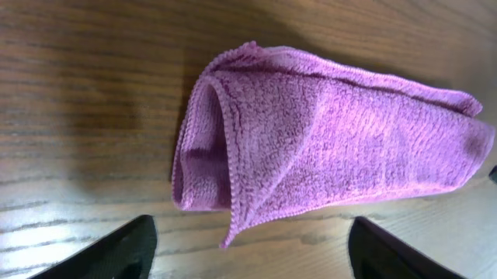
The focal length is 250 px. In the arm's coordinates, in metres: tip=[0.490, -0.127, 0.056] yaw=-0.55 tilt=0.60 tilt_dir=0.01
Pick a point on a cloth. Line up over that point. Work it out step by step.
Cloth: at (356, 149)
Where the gripper would land: (211, 196)
Gap right in the picture: about 0.117 m
Gap up in the picture: about 0.012 m
Picture right, in the arm's axes = (cos(yaw), sin(yaw)) = (cos(-0.55), sin(-0.55)) = (0.853, -0.523)
Picture up, in the arm's axes = (-sin(yaw), cos(yaw)) = (0.523, 0.853)
Move = gap right * picture right + gap up * picture up = 0.117 * (0.853, -0.523) + 0.012 * (0.523, 0.853) = (0.106, -0.051) m
New position = tip + move = (0.490, -0.127) + (0.106, -0.051) = (0.596, -0.178) m
Length of the move = sqrt(0.106^2 + (-0.051)^2) = 0.118 m
Lined up already (within 0.02 m)? 0.118 >= 0.02, so no
